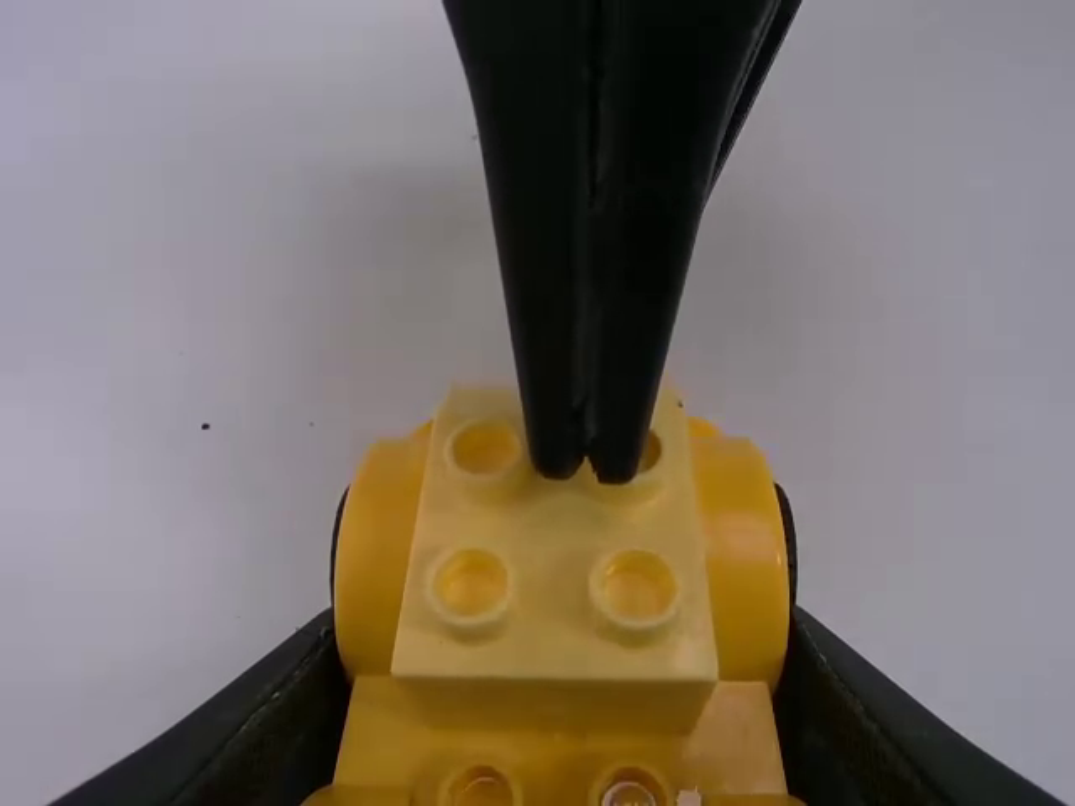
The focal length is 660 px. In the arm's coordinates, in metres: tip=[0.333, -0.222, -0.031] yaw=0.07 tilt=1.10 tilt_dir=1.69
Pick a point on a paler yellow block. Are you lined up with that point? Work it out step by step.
Paler yellow block: at (555, 588)
Where the gripper would land if it went straight down: (555, 647)
Offset right in the image: about 0.004 m
Offset up in the image: about -0.005 m (measured parallel to the ground, though from here the point appears above the landing spot)
Image right, in the arm's axes = (cos(yaw), sin(yaw)) = (cos(0.07), sin(0.07)) = (0.998, 0.070)
Image up, in the arm's axes = (-sin(yaw), cos(yaw)) = (-0.070, 0.998)
Move = offset right * image right + offset up * image up = 0.004 * (0.998, 0.070) + (-0.005) * (-0.070, 0.998) = (0.004, -0.005) m
Target = tip + move = (0.333, -0.222) + (0.004, -0.005) = (0.337, -0.227) m
Distance to move = sqrt(0.004^2 + (-0.005)^2) = 0.006 m
Lined up (within 0.02 m)? 0.006 < 0.02, so yes
